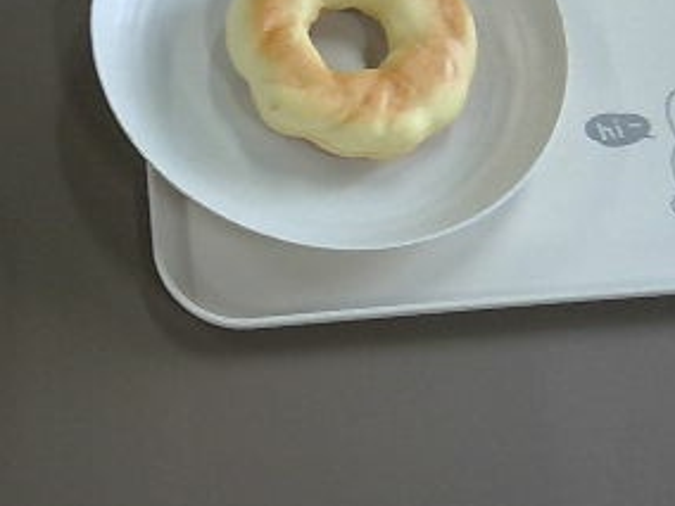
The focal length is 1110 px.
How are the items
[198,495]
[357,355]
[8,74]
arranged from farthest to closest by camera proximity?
[8,74] → [357,355] → [198,495]

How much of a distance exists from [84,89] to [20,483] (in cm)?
16.8

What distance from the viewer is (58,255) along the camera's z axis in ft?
1.413

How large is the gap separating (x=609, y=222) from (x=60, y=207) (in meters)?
0.224

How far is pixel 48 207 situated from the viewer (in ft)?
1.437

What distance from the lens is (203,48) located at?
0.464 metres

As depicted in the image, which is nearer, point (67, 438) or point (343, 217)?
point (67, 438)

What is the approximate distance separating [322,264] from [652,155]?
15.2 cm

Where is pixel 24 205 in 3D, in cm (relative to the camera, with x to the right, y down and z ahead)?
(-12.6, -1.9, 43.7)

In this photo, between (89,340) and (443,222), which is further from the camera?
(443,222)

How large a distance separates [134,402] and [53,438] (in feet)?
0.107

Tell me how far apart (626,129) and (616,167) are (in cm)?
2.0

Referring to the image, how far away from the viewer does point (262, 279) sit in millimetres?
436

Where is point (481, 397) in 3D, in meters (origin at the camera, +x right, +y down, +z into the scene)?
(0.055, 0.056, 0.431)

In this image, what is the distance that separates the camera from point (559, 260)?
457 millimetres

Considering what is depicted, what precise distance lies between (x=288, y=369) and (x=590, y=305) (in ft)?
0.408

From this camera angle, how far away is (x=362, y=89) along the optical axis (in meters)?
0.437

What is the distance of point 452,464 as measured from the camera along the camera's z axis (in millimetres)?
418

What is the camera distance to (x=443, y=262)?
17.73 inches

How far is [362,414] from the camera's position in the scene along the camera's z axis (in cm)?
42.2

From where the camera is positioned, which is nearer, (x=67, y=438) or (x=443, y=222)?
(x=67, y=438)

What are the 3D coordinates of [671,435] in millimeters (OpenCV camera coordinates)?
(126, 70, 434)

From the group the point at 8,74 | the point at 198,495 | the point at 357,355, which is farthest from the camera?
the point at 8,74
